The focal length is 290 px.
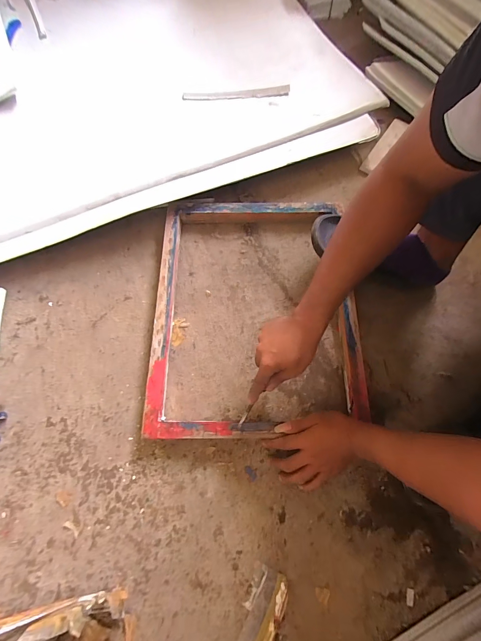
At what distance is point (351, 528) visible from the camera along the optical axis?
49.1 centimetres

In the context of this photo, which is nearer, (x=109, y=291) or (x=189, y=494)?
(x=189, y=494)

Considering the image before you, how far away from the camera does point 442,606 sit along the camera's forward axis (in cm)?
44.1

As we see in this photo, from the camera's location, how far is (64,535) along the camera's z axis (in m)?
0.482

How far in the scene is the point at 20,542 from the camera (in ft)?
1.572

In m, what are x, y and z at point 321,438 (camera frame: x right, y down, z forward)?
(0.127, 0.186, 0.459)

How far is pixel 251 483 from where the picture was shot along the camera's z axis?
1.679ft

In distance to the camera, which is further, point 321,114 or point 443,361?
point 321,114

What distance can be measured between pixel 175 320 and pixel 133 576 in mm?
436

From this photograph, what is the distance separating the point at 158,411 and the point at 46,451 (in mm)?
217

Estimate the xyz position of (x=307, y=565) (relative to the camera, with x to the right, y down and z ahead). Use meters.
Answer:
(0.108, 0.392, 0.467)

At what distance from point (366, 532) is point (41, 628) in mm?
491

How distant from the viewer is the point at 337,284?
16.12 inches

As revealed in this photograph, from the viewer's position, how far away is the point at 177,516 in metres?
0.495

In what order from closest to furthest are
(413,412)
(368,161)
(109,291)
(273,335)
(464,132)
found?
(464,132) < (273,335) < (413,412) < (109,291) < (368,161)

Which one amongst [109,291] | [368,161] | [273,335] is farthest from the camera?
[368,161]

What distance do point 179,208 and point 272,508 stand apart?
0.620 meters

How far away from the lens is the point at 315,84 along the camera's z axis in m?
0.666

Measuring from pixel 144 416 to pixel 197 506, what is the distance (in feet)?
0.582

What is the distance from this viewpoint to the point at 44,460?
0.521 metres

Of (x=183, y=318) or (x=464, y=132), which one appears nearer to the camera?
(x=464, y=132)

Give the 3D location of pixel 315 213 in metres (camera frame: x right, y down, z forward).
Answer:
(0.168, -0.238, 0.648)

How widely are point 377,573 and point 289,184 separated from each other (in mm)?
773
